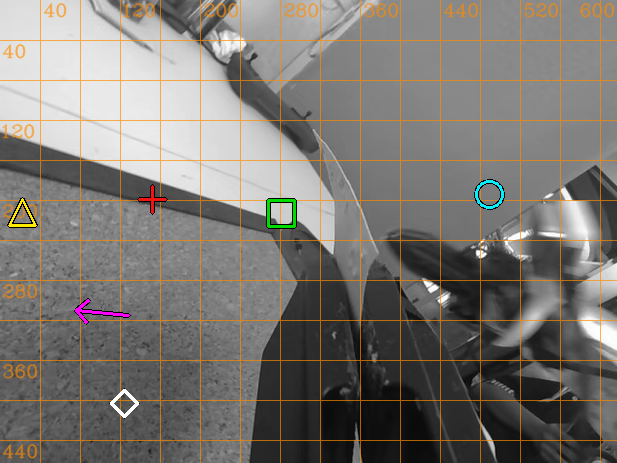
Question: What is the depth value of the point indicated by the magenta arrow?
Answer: 13.0 cm.

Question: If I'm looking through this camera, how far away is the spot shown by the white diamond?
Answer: 12.3 cm.

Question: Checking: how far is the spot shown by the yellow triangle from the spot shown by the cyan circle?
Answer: 84.6 cm.

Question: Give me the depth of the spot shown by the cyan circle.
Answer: 82.1 cm.

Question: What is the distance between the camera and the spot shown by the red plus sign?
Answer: 20.7 cm.

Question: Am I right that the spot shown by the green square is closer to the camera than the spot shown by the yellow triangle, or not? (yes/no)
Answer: No.

